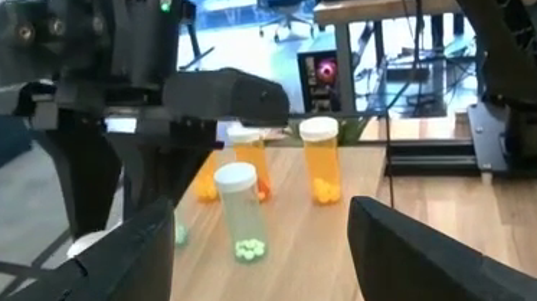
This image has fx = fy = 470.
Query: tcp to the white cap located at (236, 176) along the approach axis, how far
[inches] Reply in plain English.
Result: The remaining forward travel before the fingers are even with the white cap located at (236, 176) is 6.4 in.
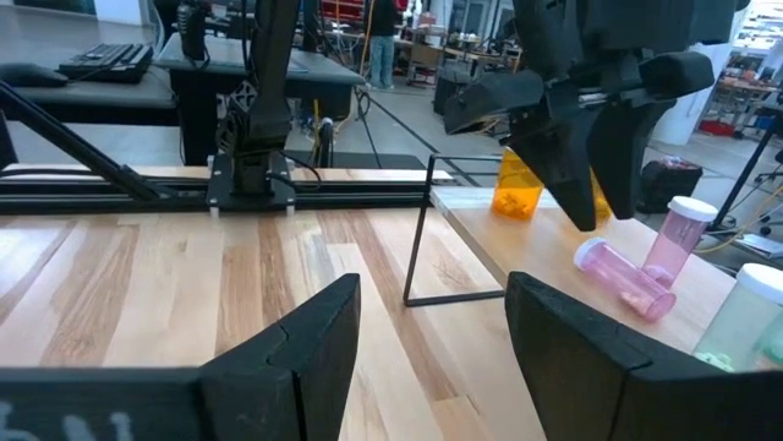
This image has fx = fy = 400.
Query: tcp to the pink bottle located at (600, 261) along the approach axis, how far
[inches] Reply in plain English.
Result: The remaining forward travel before the fingers are even with the pink bottle located at (600, 261) is 6.4 in.
